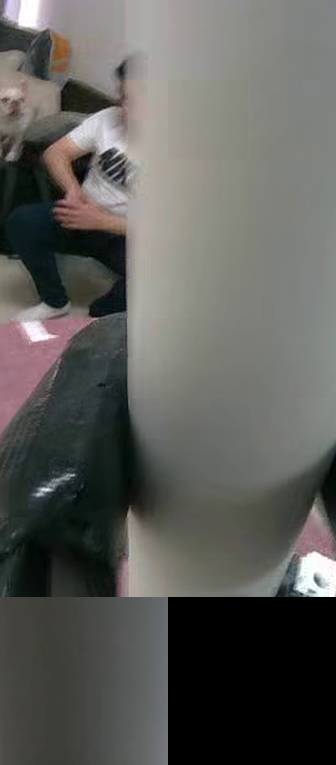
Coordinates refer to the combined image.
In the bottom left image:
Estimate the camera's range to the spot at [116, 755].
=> 0.056 m
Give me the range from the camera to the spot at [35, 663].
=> 0.049 m
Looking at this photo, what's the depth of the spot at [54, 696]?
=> 0.051 m
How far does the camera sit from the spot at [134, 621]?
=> 0.048 m
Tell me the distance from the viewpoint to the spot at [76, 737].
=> 0.054 m
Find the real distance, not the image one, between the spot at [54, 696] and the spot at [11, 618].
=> 0.014 m
